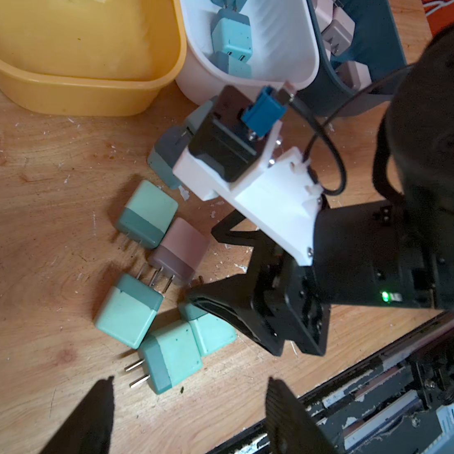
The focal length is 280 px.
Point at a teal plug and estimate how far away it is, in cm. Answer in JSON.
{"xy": [150, 208], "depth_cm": 24.2}
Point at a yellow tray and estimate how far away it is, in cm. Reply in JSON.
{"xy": [76, 55], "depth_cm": 26.2}
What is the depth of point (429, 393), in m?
0.37
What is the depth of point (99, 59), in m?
0.27
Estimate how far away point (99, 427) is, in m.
0.08
